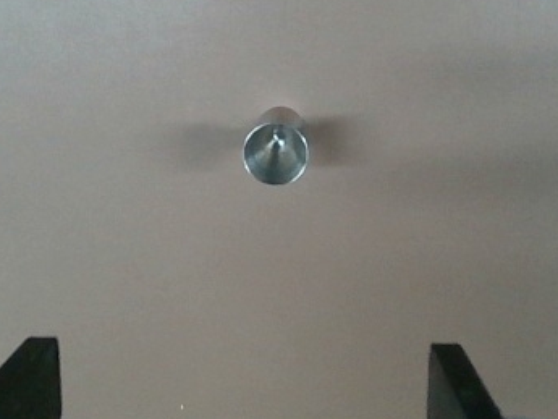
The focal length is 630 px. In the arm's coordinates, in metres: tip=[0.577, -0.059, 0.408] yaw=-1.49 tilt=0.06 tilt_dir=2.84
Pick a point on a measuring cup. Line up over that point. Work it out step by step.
Measuring cup: pixel (275, 149)
Where the gripper would land: (281, 158)
Gap right in the picture ~ -0.003 m
Gap up in the picture ~ 0.007 m
Picture right, in the arm's axes = (cos(yaw), sin(yaw)) = (cos(-1.49), sin(-1.49)) = (0.081, -0.997)
Picture up, in the arm's axes = (-sin(yaw), cos(yaw)) = (0.997, 0.081)
Move = gap right * picture right + gap up * picture up = -0.003 * (0.081, -0.997) + 0.007 * (0.997, 0.081) = (0.007, 0.004) m
New position = tip + move = (0.577, -0.059) + (0.007, 0.004) = (0.584, -0.055) m
Distance to move = sqrt(0.007**2 + 0.004**2) = 0.008 m
Lined up before the move (within 0.02 m)? 0.008 < 0.02, so yes
